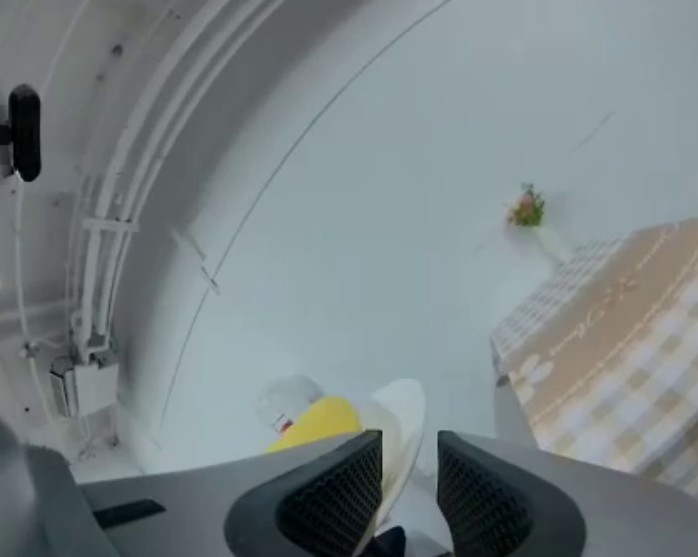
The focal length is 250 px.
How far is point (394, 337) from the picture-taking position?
3.890 ft

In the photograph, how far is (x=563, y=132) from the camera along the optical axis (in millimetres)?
795

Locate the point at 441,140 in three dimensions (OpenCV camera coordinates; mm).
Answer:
(393, -643, 1042)

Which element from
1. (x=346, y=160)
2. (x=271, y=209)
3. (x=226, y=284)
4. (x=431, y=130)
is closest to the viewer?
(x=431, y=130)

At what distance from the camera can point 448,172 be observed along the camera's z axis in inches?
40.79

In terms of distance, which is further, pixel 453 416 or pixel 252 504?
pixel 453 416

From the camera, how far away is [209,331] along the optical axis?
1.79 m

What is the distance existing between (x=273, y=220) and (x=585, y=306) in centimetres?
148.6

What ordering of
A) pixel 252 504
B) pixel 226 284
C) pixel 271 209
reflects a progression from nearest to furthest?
1. pixel 252 504
2. pixel 271 209
3. pixel 226 284

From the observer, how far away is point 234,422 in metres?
1.77

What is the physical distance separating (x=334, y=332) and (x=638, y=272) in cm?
126.4

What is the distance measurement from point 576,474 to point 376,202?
4.016 feet

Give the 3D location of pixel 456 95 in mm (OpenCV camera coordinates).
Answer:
(456, -883, 998)

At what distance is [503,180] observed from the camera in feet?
3.06

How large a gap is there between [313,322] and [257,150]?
1087 millimetres

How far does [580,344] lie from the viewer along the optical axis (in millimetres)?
374

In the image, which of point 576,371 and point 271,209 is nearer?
point 576,371

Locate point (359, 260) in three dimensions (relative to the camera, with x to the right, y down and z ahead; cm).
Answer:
(5.1, -8.6, 124.1)

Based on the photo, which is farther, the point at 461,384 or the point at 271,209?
the point at 271,209

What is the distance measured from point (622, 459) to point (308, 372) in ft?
4.73

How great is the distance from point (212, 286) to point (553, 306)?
6.314 ft

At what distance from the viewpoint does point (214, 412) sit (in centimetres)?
187.4

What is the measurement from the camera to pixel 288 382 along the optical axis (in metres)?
1.38
